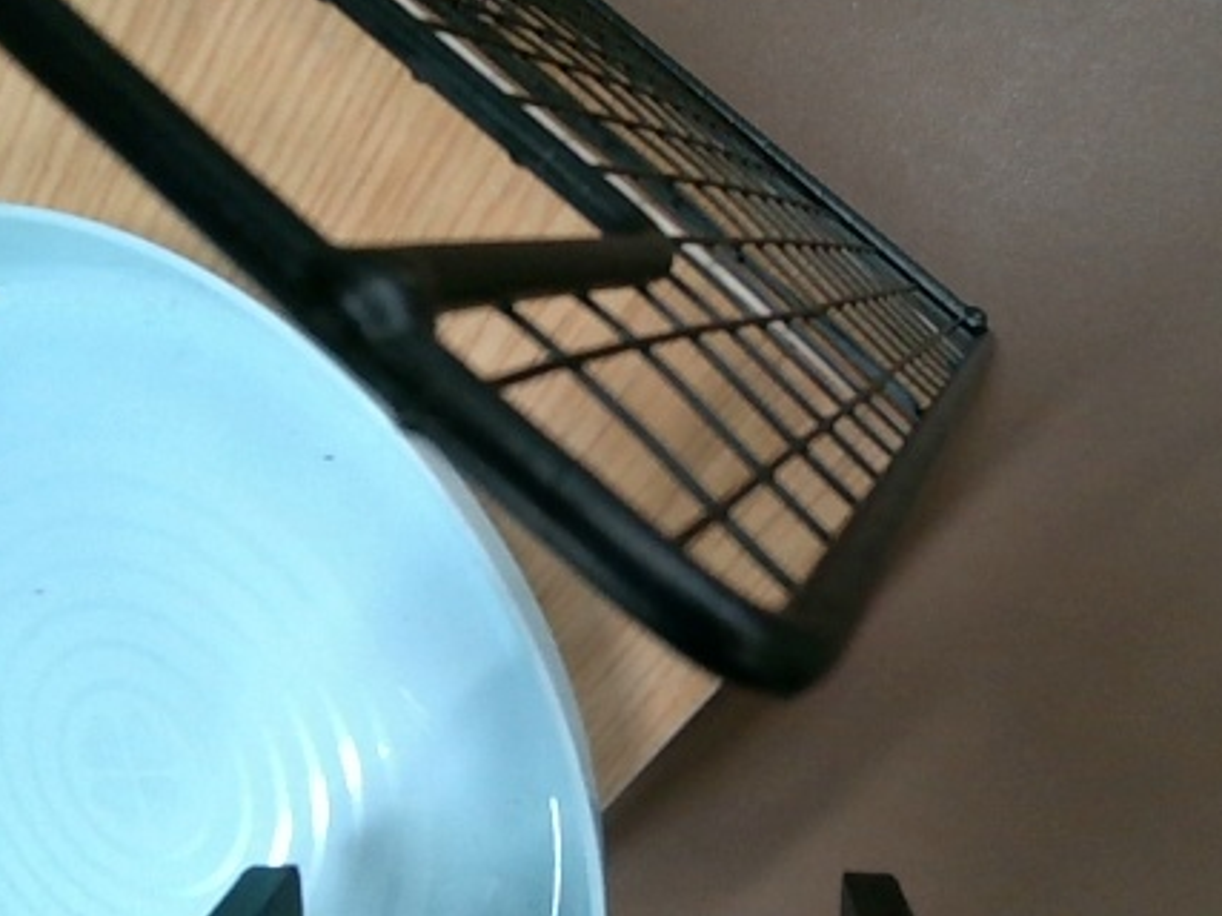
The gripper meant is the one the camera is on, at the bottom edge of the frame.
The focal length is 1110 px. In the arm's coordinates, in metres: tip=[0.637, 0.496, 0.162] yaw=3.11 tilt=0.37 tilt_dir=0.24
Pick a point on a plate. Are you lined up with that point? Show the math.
Plate: pixel (115, 614)
Where the gripper would land: (581, 914)
Gap right in the picture: about -0.077 m
Gap up in the picture: about 0.041 m
Picture right, in the arm's axes = (cos(yaw), sin(yaw)) = (cos(3.11), sin(3.11)) = (-1.000, 0.032)
Picture up, in the arm's axes = (-sin(yaw), cos(yaw)) = (-0.032, -1.000)
Move = gap right * picture right + gap up * picture up = -0.077 * (-1.000, 0.032) + 0.041 * (-0.032, -1.000) = (0.076, -0.043) m
Target = tip + move = (0.637, 0.496) + (0.076, -0.043) = (0.713, 0.453) m
Distance to move = sqrt(0.076^2 + (-0.043)^2) = 0.087 m
Lined up (within 0.02 m)? 0.087 >= 0.02, so no
